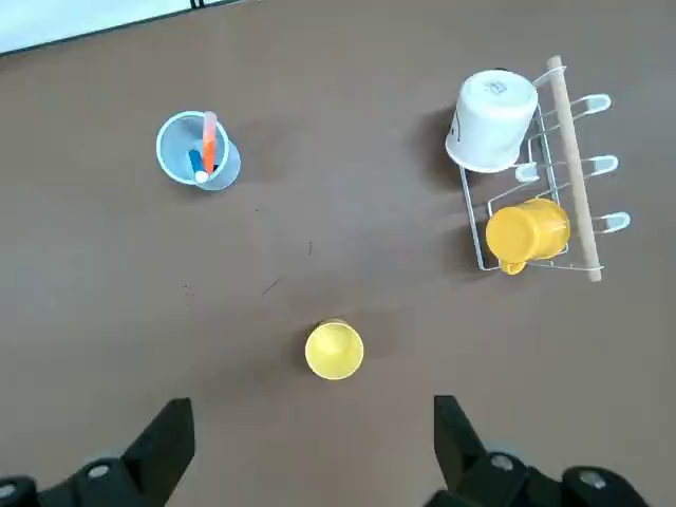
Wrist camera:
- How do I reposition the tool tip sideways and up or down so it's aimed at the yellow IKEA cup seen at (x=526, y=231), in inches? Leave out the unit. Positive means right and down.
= (+8.4, -1.8)
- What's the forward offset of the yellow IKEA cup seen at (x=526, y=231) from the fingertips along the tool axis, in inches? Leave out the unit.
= 12.0
